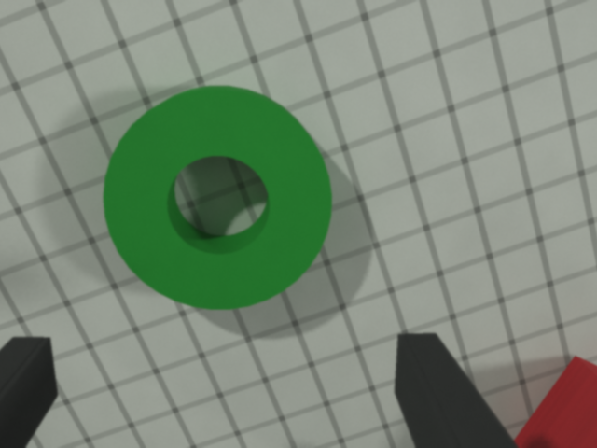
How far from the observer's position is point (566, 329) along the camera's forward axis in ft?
0.72

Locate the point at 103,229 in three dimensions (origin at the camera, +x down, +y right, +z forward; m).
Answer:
(0.002, -0.068, 0.191)

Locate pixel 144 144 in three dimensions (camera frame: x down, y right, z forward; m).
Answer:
(-0.024, -0.046, 0.165)

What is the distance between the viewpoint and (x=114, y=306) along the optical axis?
200 mm

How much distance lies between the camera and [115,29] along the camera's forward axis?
173 millimetres

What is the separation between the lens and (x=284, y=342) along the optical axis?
0.21 meters

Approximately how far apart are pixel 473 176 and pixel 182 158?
0.330ft

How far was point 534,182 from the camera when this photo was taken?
200 millimetres

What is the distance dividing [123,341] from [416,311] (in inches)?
4.34

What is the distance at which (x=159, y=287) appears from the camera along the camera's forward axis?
17.9 centimetres

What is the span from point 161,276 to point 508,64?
0.13 meters

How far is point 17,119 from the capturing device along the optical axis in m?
0.18

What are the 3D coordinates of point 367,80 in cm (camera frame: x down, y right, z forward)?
(-4.7, 2.2, 18.4)

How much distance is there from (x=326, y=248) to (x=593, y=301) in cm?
10.4

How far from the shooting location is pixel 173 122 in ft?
0.54

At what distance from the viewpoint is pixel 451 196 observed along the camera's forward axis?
19.9 centimetres
